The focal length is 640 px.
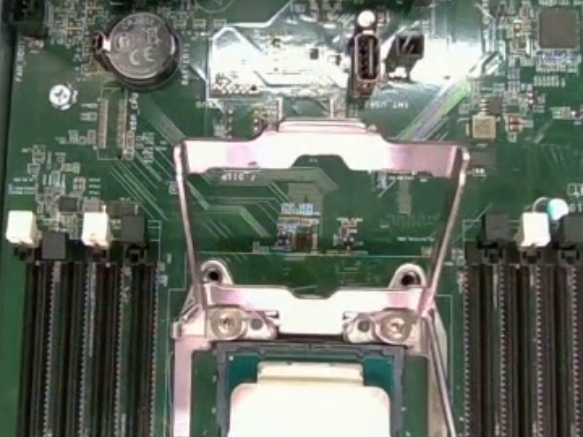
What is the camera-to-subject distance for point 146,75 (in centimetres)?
18.1

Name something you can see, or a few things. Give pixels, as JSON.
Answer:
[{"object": "cpu cover", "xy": [318, 154]}]

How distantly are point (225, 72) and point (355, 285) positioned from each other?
7.3cm

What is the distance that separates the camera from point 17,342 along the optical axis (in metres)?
0.180

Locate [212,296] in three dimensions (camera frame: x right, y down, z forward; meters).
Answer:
(-0.022, 0.022, 0.178)

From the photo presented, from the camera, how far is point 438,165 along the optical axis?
0.452 ft

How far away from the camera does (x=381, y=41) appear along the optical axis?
0.188 metres

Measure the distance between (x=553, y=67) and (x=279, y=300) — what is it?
0.105m

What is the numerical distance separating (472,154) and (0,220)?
138 mm

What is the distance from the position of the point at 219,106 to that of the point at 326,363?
0.079m

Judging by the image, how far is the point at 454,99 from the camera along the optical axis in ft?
0.614

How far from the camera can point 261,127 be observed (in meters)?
0.187

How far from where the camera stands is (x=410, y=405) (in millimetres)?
179

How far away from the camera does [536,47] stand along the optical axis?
0.188 m

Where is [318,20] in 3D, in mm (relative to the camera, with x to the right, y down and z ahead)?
(8, -59, 189)
